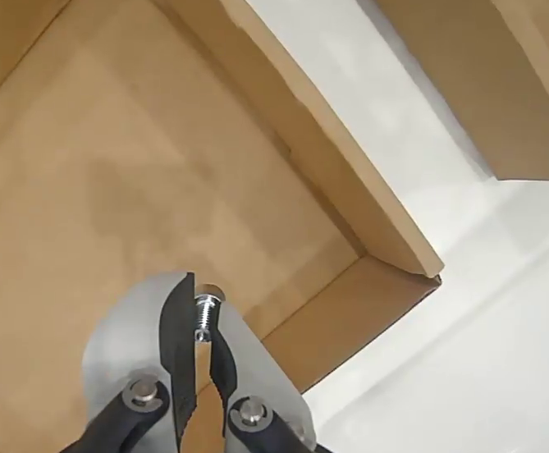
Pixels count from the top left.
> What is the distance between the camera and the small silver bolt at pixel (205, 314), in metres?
Around 0.119 metres.
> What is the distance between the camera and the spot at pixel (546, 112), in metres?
Around 0.186 metres.
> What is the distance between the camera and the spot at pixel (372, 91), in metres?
Around 0.236 metres.
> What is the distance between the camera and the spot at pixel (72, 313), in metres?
Around 0.216 metres.
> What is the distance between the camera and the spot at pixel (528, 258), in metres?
Around 0.264 metres.
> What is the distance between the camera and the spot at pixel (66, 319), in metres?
Around 0.216 metres.
